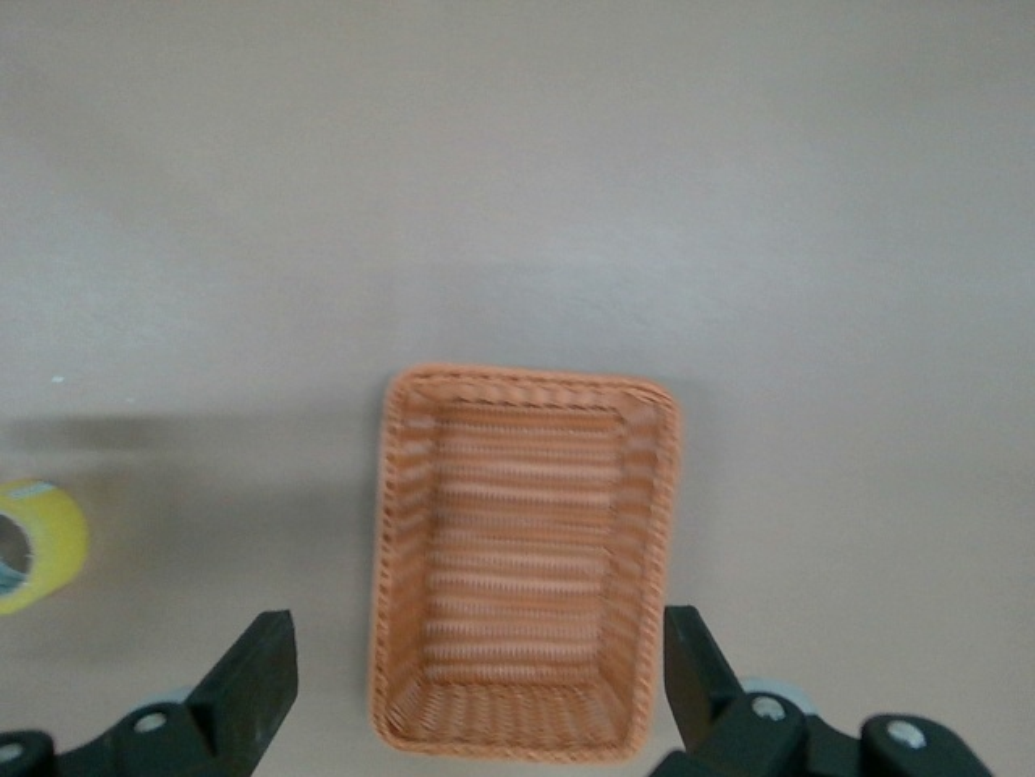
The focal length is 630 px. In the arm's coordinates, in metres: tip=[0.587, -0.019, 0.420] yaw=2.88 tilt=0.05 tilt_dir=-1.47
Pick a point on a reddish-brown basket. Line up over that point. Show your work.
Reddish-brown basket: pixel (524, 565)
Going straight down, the gripper lands at: (513, 426)
Gap right in the picture: about 0.008 m
Gap up in the picture: about -0.128 m
Picture right, in the arm's axes = (cos(yaw), sin(yaw)) = (cos(2.88), sin(2.88)) = (-0.966, 0.259)
Picture up, in the arm's axes = (-sin(yaw), cos(yaw)) = (-0.259, -0.966)
Move = gap right * picture right + gap up * picture up = 0.008 * (-0.966, 0.259) + (-0.128) * (-0.259, -0.966) = (0.025, 0.126) m
Target = tip + move = (0.587, -0.019) + (0.025, 0.126) = (0.612, 0.107) m
Length of the move = sqrt(0.025^2 + 0.126^2) = 0.128 m
Lined up before the move (within 0.02 m)? 0.128 >= 0.02, so no
